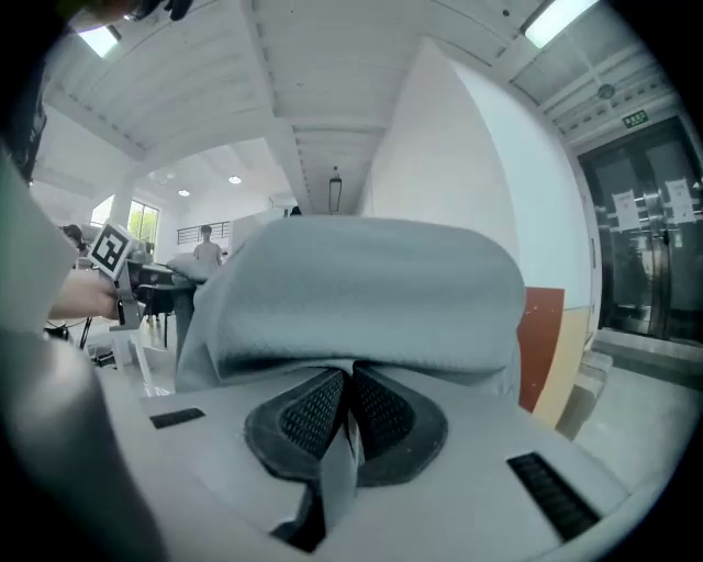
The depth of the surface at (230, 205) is 626 centimetres.
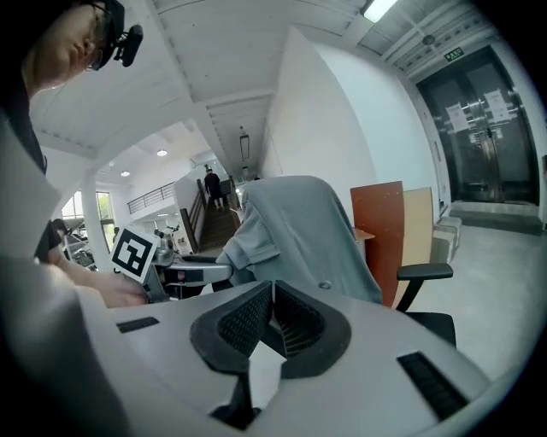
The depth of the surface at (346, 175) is 97 centimetres.
